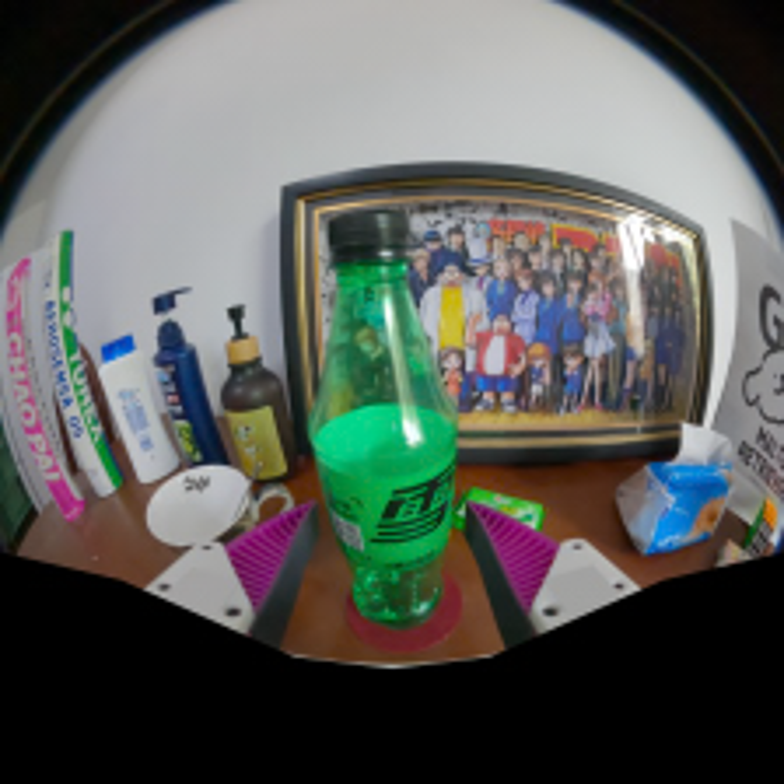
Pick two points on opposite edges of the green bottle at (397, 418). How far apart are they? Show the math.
True span ≈ 5.9 cm
Opposite edges: (309, 418), (456, 418)
Span in pixels = 456 - 309 = 147 px
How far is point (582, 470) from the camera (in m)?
0.318
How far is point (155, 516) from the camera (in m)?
0.165
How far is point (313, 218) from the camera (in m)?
0.317
